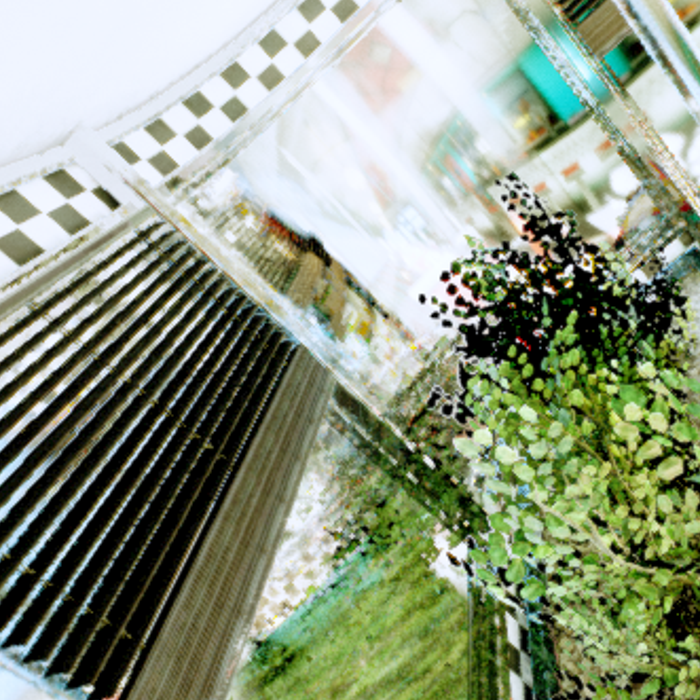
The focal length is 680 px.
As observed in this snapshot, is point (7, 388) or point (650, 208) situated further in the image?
point (650, 208)

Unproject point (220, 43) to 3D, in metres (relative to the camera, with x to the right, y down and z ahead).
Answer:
(-0.34, -0.84, 1.94)

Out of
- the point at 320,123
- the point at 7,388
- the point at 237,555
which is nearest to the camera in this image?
the point at 7,388

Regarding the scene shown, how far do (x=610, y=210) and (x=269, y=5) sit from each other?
4.28ft

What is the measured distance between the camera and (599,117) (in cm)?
220

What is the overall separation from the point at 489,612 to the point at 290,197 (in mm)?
1282

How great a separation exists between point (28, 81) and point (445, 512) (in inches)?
51.6

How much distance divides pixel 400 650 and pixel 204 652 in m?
0.56

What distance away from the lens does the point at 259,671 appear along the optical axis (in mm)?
1090

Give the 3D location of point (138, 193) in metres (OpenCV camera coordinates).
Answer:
(-0.44, -0.33, 1.53)

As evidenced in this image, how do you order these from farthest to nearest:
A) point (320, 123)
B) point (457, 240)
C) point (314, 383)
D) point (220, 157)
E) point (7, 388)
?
point (457, 240)
point (320, 123)
point (220, 157)
point (314, 383)
point (7, 388)

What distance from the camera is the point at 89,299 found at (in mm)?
1203

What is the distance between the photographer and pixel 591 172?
231cm

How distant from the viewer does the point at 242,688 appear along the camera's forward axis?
3.44 feet

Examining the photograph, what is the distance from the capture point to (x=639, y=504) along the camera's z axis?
3.43ft

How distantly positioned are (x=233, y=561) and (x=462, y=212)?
1579mm

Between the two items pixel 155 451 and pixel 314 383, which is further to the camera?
pixel 314 383

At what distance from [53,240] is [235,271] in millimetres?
404

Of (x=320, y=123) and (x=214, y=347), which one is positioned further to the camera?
(x=320, y=123)

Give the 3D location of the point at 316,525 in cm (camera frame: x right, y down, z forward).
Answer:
(-6, 36, 141)

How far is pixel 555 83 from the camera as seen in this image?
7.25 ft

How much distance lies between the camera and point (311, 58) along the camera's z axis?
2063mm

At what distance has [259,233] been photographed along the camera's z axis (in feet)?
6.35
